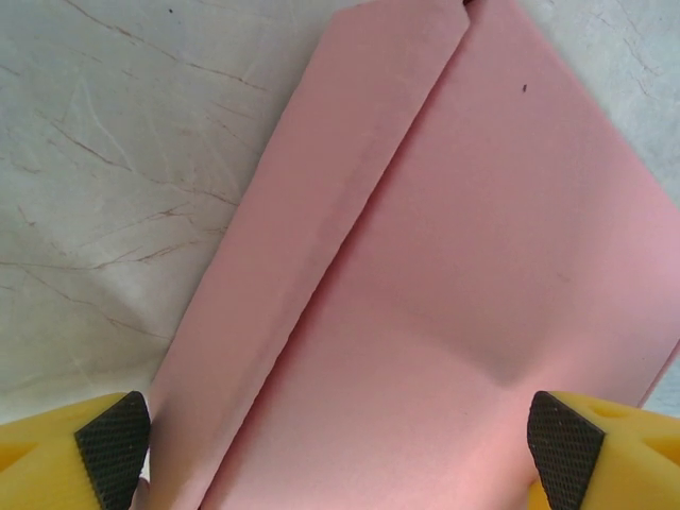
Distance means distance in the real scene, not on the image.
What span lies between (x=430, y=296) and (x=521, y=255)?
0.89 inches

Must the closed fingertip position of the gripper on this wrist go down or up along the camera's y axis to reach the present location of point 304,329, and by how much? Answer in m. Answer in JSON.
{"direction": "up", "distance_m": 0.023}

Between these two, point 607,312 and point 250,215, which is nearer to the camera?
point 250,215

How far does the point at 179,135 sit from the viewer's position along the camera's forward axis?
88mm

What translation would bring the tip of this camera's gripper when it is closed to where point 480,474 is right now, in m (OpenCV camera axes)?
(0.038, 0.023, 0.017)

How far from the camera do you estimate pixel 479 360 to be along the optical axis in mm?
89

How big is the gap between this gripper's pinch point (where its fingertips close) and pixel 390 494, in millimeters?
24

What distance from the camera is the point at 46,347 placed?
9.2cm

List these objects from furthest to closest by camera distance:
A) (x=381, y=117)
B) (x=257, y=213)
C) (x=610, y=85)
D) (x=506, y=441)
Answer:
(x=610, y=85) → (x=506, y=441) → (x=257, y=213) → (x=381, y=117)

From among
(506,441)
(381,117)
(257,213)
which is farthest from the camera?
(506,441)

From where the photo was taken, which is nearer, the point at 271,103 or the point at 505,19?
the point at 505,19

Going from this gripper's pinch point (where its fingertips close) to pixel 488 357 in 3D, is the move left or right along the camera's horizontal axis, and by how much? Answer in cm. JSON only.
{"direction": "right", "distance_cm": 3.3}

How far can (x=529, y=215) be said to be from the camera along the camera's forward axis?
0.082 metres

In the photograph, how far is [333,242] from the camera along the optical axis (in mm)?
67

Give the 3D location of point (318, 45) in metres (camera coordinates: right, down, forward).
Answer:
(-0.003, -0.046, 0.090)

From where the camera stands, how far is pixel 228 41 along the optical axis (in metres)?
0.085

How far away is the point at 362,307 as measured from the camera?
0.241 ft

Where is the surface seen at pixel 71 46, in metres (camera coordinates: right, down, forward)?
(-0.047, -0.038, 0.074)

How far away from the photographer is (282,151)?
0.274ft

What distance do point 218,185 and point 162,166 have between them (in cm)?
1.3

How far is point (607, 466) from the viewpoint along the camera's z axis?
0.068 m

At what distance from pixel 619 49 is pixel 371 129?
0.126 metres

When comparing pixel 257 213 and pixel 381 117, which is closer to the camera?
pixel 381 117

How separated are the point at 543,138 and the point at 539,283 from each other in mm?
31

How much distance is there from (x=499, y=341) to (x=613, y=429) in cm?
2.6

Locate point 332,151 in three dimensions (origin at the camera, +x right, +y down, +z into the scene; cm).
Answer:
(0.0, -1.7, 6.8)

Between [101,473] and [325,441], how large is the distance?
4.2 centimetres
